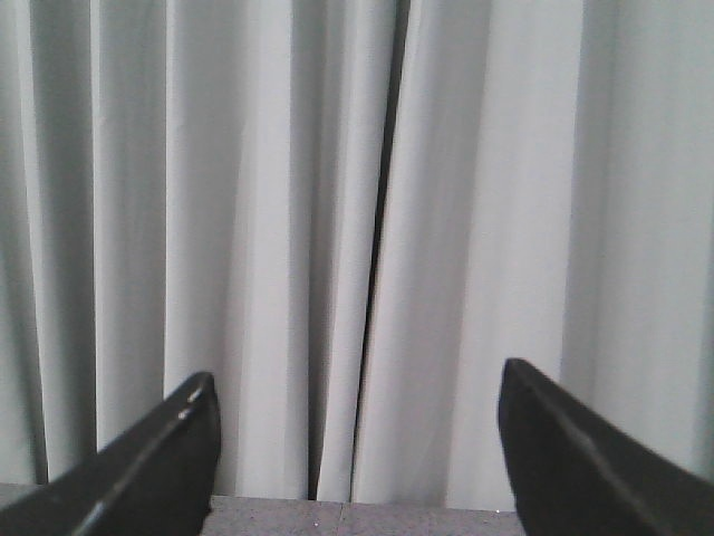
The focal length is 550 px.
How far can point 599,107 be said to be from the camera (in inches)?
25.52

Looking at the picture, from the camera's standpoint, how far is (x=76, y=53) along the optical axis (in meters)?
0.693

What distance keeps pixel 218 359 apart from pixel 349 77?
0.390 metres

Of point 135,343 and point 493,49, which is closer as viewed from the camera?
point 493,49

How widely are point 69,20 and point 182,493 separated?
0.750 m

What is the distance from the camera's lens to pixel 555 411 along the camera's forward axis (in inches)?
3.52

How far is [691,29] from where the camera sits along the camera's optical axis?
626mm

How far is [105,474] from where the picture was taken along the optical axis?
76mm

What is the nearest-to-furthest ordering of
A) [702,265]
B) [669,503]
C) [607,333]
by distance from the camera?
[669,503] → [702,265] → [607,333]

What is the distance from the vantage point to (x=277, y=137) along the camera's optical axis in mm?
655

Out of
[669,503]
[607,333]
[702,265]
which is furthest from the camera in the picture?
[607,333]

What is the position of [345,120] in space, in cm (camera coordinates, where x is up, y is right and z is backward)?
(16.4, -1.0, -66.9)

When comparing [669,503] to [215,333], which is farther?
[215,333]

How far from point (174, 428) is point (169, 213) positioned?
0.599m

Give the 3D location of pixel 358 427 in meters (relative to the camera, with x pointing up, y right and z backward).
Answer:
(-0.214, 0.006, -0.686)

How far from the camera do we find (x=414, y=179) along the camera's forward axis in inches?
25.62

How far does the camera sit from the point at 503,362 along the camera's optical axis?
67.9 cm

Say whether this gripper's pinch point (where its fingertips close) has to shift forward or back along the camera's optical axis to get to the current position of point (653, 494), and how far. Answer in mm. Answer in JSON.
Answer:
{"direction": "back", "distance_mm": 50}

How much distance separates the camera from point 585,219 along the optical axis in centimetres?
65.4

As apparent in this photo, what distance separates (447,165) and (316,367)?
0.301 meters

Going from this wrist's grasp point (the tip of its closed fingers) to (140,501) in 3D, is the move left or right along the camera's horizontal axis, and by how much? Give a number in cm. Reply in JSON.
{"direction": "left", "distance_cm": 3.2}

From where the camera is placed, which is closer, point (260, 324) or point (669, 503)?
point (669, 503)

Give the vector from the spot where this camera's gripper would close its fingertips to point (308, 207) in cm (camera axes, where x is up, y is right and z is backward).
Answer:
(9.1, -5.9, -56.0)

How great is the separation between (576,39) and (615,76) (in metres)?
0.076

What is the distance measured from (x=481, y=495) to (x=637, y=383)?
23.7cm

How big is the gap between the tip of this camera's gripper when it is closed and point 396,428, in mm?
594

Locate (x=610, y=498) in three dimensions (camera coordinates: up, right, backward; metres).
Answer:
(-0.030, 0.032, -0.068)
